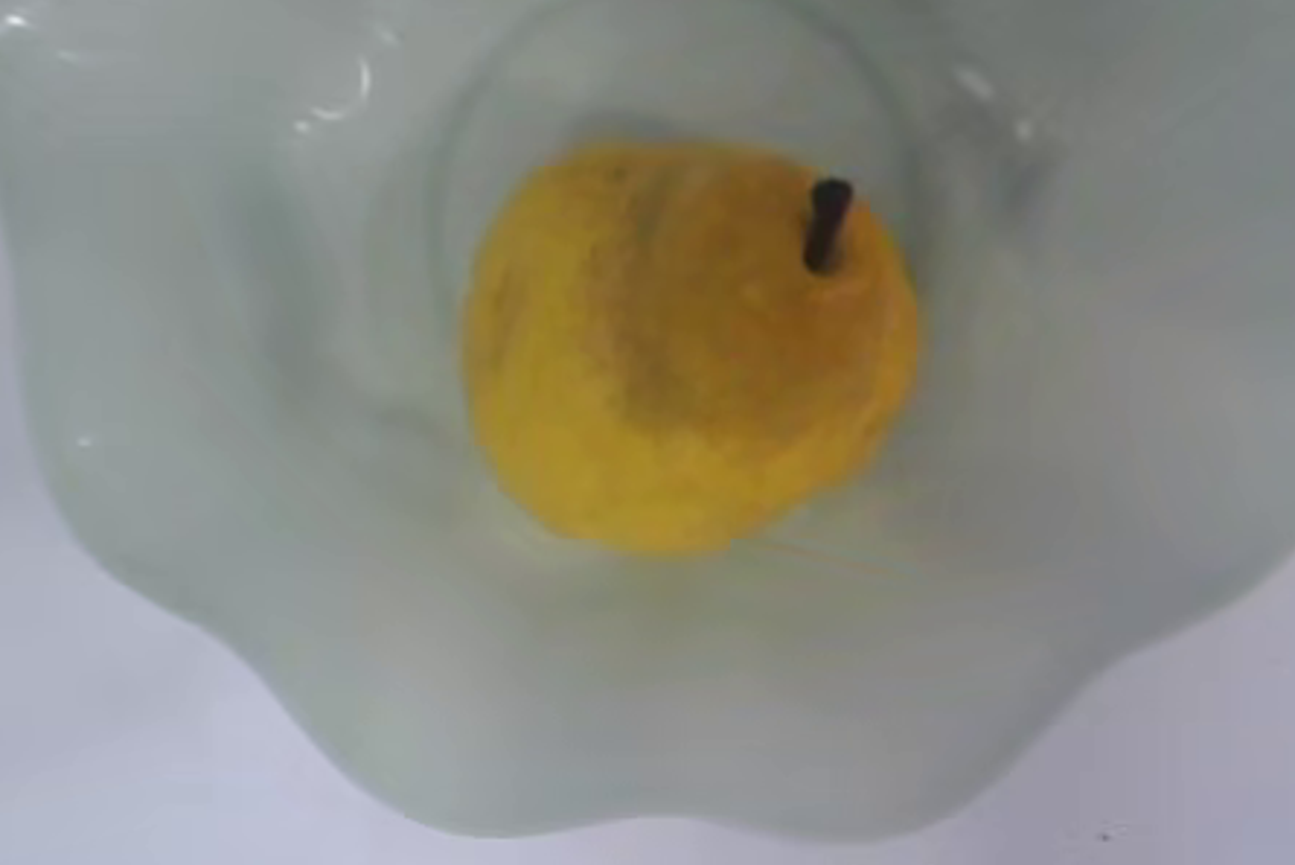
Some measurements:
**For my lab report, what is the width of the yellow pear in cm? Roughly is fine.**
~7cm.

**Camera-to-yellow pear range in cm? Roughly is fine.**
~19cm.

